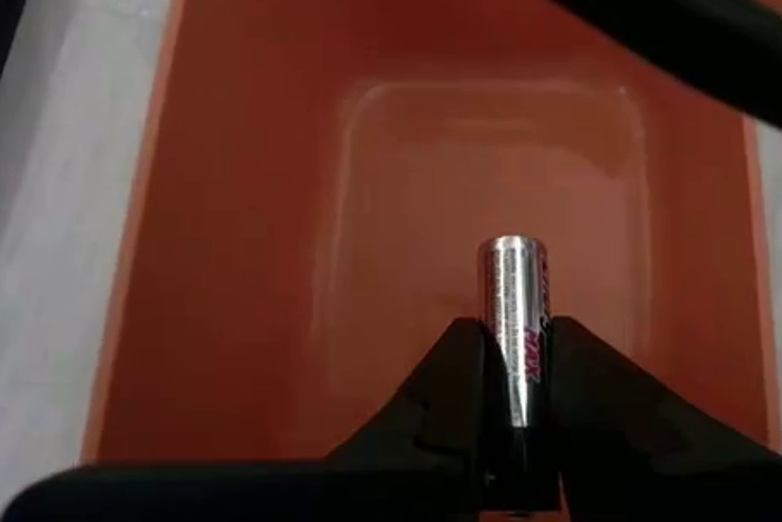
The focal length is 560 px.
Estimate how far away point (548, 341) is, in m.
0.097
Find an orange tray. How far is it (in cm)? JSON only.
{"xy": [254, 193], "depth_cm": 11.0}
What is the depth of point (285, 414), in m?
0.123
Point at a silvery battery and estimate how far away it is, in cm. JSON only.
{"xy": [515, 286], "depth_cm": 9.7}
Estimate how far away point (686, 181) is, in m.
0.124
